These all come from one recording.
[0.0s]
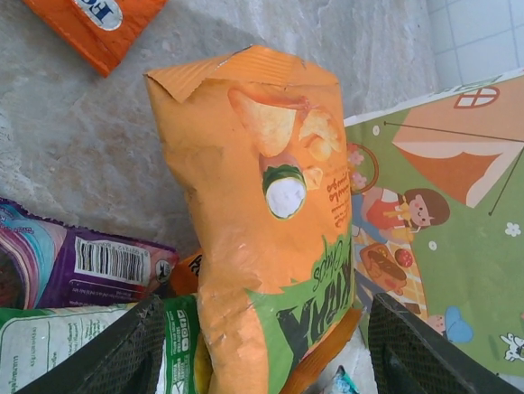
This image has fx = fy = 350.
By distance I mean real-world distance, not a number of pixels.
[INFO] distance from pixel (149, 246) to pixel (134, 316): 95 millimetres
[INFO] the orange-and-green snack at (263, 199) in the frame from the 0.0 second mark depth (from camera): 140 millimetres
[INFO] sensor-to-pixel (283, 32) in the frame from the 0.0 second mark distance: 299 millimetres
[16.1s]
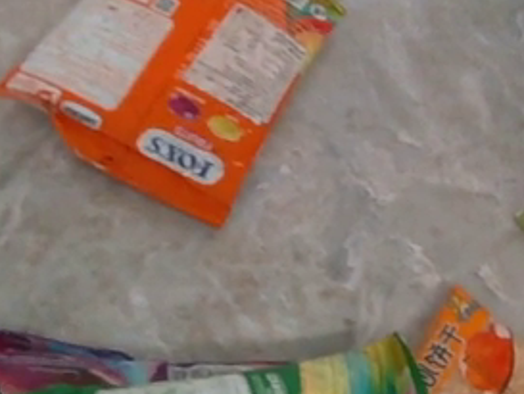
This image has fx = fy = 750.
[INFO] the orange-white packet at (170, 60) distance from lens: 396 millimetres
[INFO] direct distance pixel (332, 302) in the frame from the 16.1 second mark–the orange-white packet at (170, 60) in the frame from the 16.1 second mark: 150 millimetres
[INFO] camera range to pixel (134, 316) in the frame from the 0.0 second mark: 79 millimetres
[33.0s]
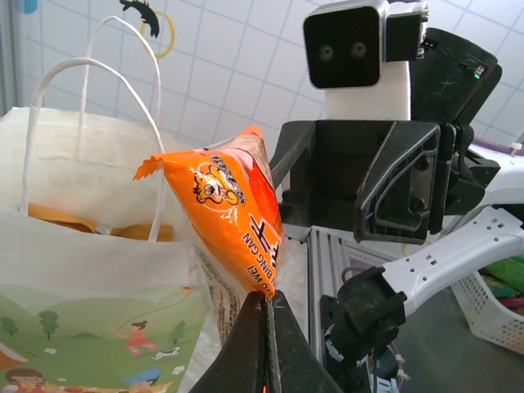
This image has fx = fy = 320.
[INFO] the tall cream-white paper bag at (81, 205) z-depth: 366 millimetres
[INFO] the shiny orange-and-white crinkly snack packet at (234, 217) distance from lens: 80 millimetres
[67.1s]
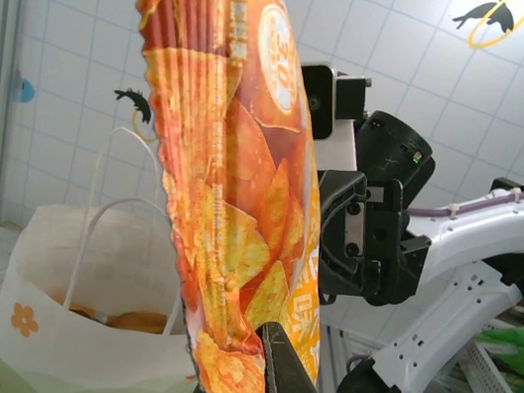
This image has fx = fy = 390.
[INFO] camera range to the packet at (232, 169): 74 millimetres
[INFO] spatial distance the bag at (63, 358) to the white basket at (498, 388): 743 millimetres
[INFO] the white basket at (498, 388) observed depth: 693 millimetres
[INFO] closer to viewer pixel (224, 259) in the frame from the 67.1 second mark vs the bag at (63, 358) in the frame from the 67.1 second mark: pixel (224, 259) in the frame from the 67.1 second mark
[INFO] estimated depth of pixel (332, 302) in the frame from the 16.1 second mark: 366 millimetres
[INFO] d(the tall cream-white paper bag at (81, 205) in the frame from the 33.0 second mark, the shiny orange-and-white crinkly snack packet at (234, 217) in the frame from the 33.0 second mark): 350 millimetres
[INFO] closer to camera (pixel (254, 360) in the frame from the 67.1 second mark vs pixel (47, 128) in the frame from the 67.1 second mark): pixel (254, 360) in the frame from the 67.1 second mark
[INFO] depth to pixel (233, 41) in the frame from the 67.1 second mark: 69 millimetres
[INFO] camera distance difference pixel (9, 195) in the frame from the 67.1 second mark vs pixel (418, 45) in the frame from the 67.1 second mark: 126 millimetres
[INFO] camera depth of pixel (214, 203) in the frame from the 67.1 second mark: 70 millimetres
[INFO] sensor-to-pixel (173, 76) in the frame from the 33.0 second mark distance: 645 millimetres
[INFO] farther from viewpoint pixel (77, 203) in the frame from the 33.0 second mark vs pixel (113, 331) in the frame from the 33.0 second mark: pixel (77, 203) in the frame from the 33.0 second mark
